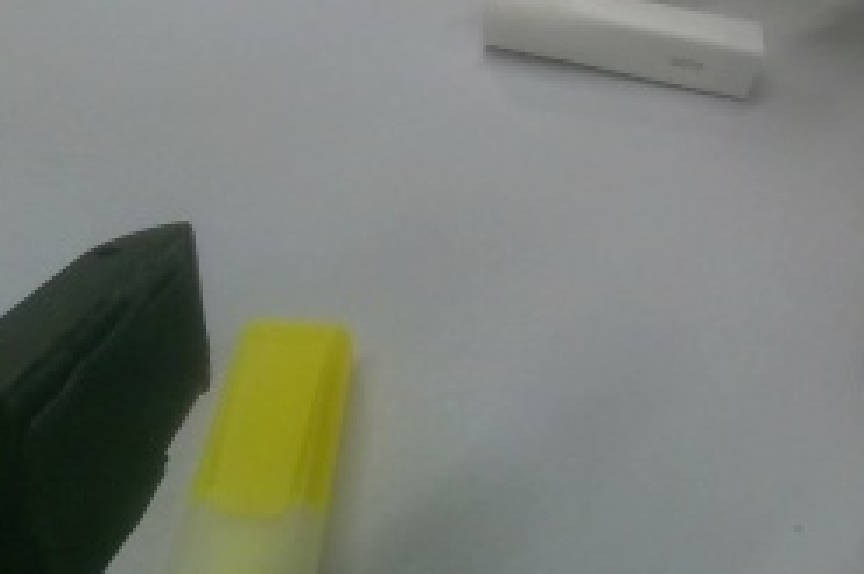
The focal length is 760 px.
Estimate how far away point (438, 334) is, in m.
0.175
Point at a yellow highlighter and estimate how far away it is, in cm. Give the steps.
Position in the image: (246, 558)
Opposite edges: (200, 467), (331, 488)
Apparent span = sqrt((331 - 200)**2 + (488 - 467)**2) = 133 px
Physical span ~ 2.3 cm
Depth = focal length * physical span / apparent span = 760 * 2.3 / 133 = 13.1 cm
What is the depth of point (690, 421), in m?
0.163
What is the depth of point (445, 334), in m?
0.176
